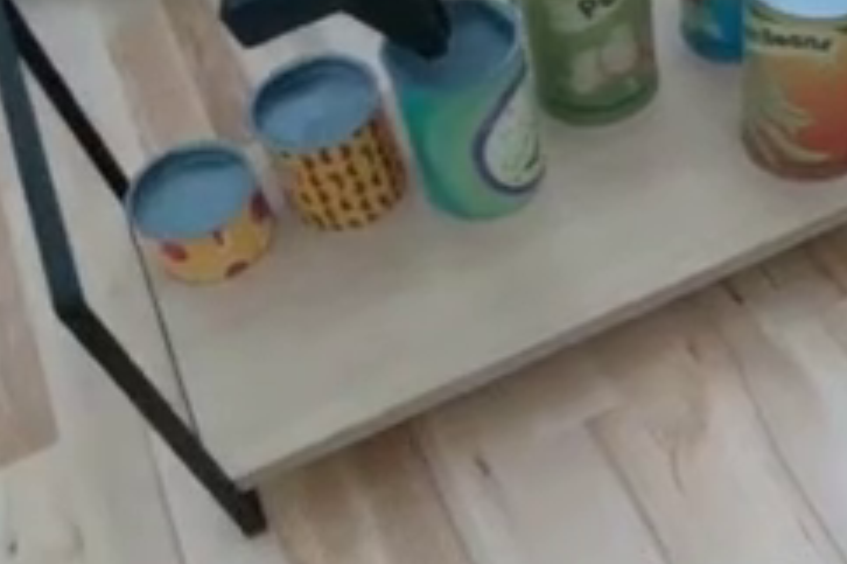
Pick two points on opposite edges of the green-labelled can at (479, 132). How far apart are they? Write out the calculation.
Actual span ≈ 8.6 cm
Opposite edges: (448, 39), (506, 211)
Span in pixels = √((506 - 448)² + (211 - 39)²) = 182 px
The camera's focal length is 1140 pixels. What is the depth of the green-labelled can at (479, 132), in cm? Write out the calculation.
Distance from the camera = focal length · actual span / span in pixels = 1140 · 8.6 / 182 = 53.9 cm
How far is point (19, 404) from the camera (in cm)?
59.6
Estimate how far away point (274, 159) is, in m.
0.540
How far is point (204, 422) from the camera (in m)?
0.524
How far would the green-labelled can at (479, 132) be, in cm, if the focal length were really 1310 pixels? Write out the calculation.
Distance from the camera = focal length · actual span / span in pixels = 1310 · 8.6 / 182 = 61.9 cm
